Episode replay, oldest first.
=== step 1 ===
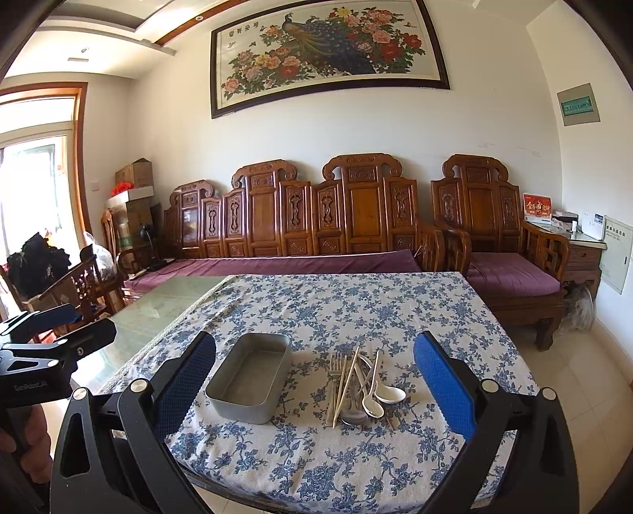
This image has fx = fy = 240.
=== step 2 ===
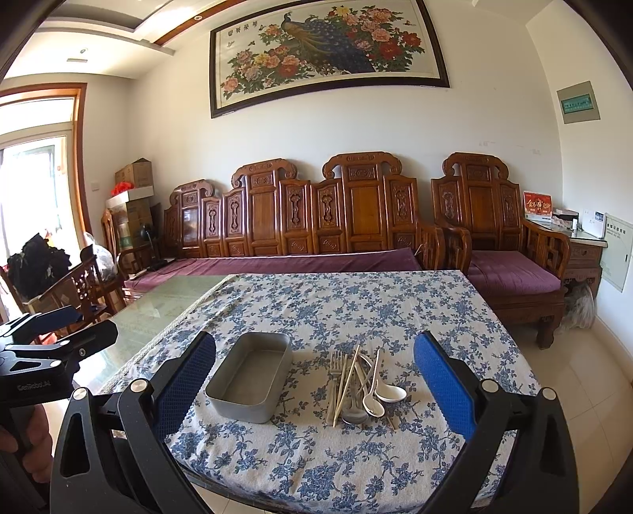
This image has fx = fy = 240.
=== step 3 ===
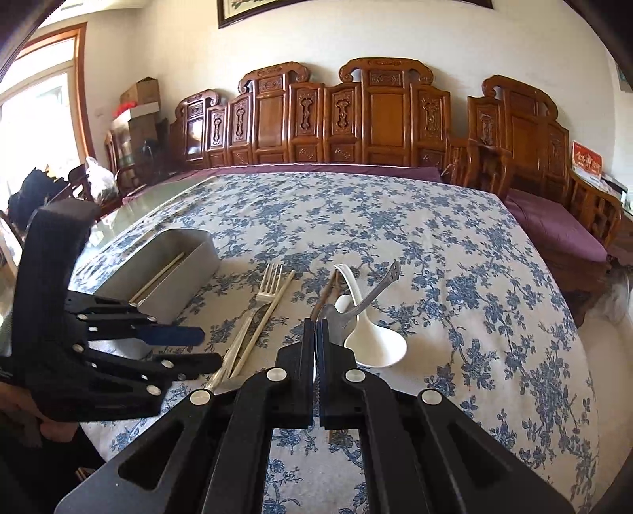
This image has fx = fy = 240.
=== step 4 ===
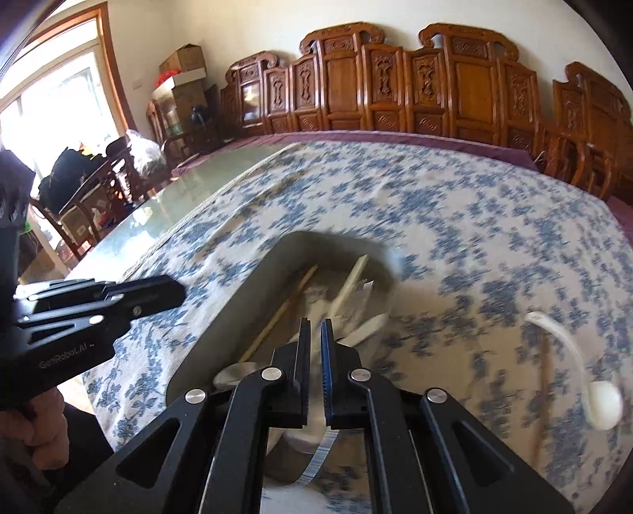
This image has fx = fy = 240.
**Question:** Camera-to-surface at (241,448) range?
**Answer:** 46 millimetres

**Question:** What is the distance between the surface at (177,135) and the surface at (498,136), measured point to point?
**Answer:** 1987 millimetres

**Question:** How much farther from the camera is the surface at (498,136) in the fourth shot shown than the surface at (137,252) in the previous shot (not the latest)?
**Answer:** 471 millimetres

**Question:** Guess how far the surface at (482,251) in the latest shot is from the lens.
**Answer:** 249 millimetres

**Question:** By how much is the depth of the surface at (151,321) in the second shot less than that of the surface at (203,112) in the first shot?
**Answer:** 895 millimetres

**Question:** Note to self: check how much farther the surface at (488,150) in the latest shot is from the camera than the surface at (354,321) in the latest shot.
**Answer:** 559 millimetres

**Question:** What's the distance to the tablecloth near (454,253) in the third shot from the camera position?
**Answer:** 335 millimetres

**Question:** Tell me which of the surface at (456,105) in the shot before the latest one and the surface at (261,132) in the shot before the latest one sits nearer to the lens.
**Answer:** the surface at (456,105) in the shot before the latest one

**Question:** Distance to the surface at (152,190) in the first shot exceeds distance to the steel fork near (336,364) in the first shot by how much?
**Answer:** 1356 millimetres

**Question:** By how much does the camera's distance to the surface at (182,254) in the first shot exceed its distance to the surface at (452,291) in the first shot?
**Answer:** 1195 millimetres

